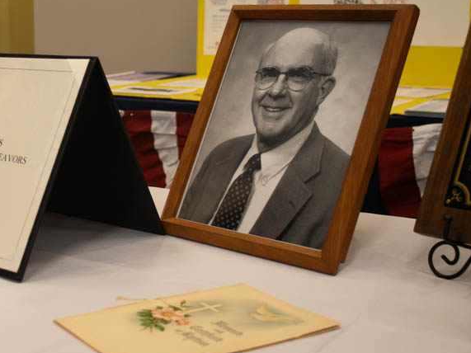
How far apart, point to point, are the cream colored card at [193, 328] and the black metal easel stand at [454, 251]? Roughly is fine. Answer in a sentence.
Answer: The 3D distance between the cream colored card at [193, 328] and the black metal easel stand at [454, 251] comes to 33 centimetres.
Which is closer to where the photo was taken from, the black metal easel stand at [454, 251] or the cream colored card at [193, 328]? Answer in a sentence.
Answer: Of the black metal easel stand at [454, 251] and the cream colored card at [193, 328], the one in front from the camera's view is the cream colored card.
